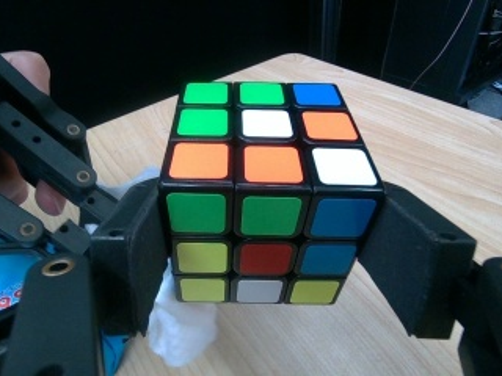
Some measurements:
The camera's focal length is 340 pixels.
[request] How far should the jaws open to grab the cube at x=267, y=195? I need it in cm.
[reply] 5.0 cm
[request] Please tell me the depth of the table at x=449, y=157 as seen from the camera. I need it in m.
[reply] 0.316 m
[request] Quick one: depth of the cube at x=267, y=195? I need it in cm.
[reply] 7.5 cm
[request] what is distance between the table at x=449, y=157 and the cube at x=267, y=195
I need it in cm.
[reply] 31.3 cm
